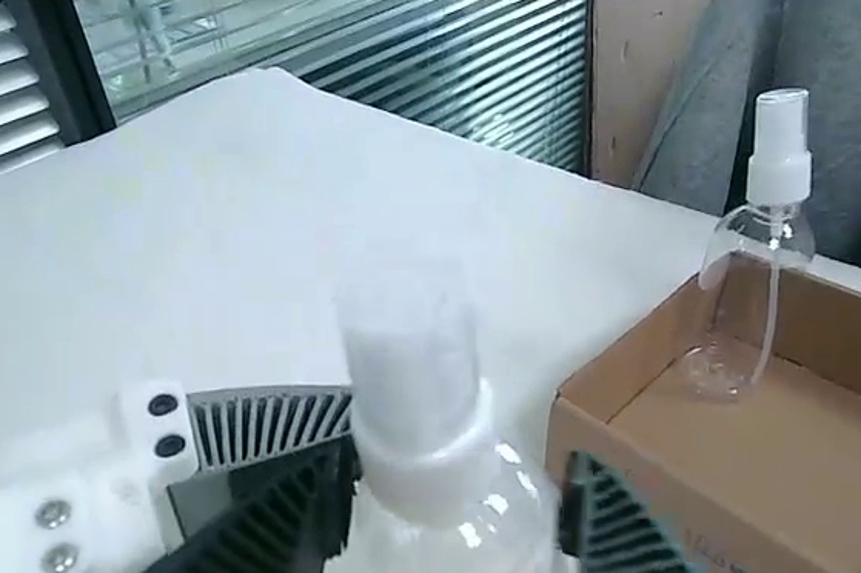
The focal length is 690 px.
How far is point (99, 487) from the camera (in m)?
0.12
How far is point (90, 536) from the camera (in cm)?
11.1
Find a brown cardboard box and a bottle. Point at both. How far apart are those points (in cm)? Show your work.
Brown cardboard box: pixel (767, 482), depth ≈ 33.0 cm
Bottle: pixel (764, 237), depth ≈ 32.2 cm
Gap across the image ≈ 11.5 cm
Depth gap = 33.0 - 32.2 = 0.8 cm
Distance = √(gap across the image² + depth gap²) = √(11.5² + 0.8²) = 11.5 cm
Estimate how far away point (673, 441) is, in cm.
35.0
